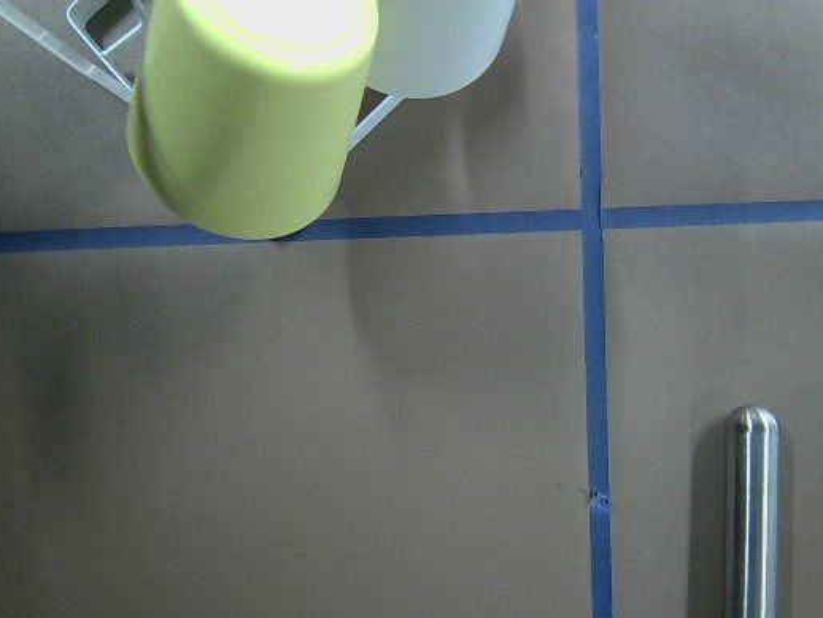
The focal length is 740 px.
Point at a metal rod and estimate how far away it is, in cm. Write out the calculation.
Location: (753, 432)
Endpoints: (726, 584), (775, 585)
Size in pixels = sqrt((775 - 726)^2 + (585 - 584)^2) = 49 px
True size: about 2.3 cm
Depth = focal length * true size / size in pixels = 740 * 2.3 / 49 = 34.7 cm
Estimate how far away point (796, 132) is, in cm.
34.3
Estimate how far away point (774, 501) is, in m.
0.341
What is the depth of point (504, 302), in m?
0.349
